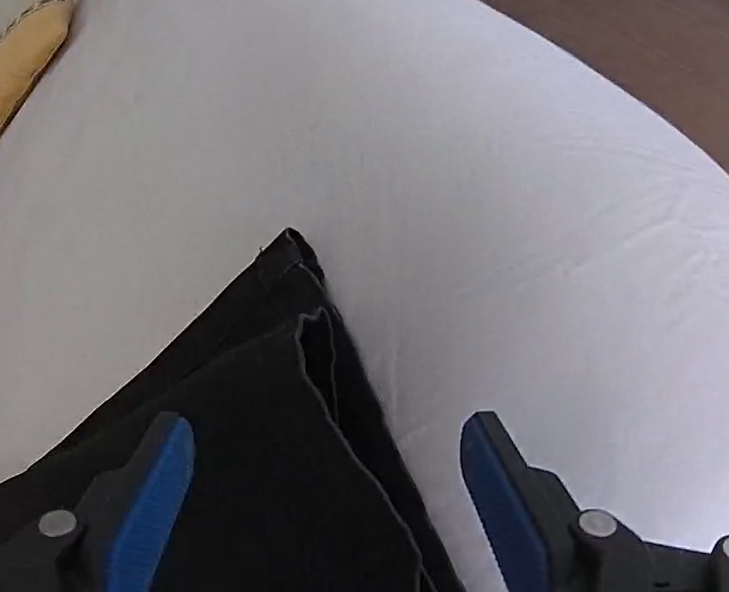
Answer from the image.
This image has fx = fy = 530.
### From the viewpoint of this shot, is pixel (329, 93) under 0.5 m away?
yes

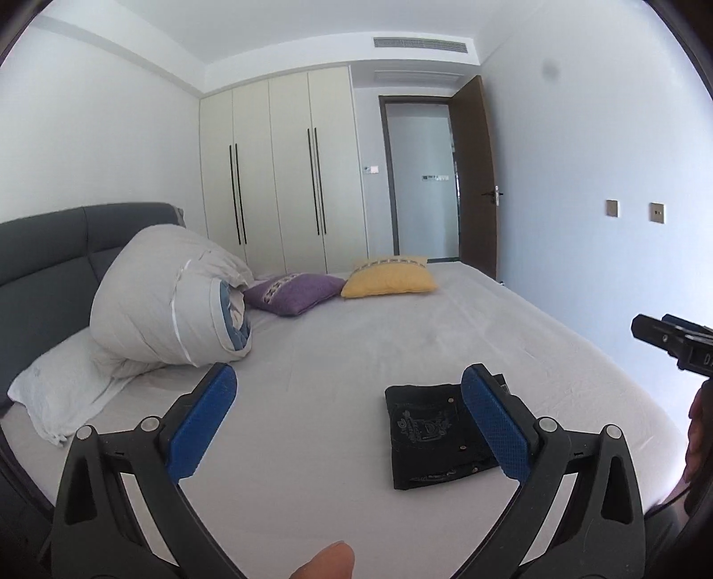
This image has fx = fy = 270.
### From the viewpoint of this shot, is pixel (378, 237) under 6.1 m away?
yes

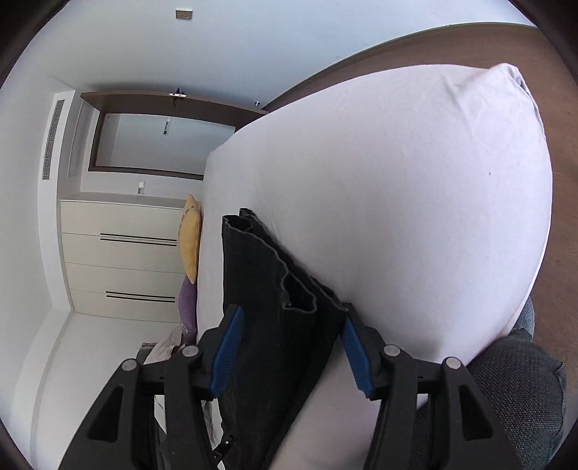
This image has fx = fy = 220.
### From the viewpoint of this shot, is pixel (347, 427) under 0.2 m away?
yes

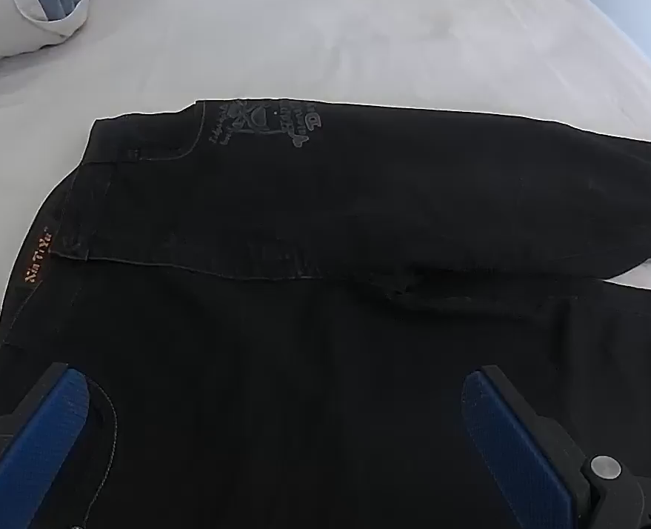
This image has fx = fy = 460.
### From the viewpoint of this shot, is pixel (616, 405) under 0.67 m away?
yes

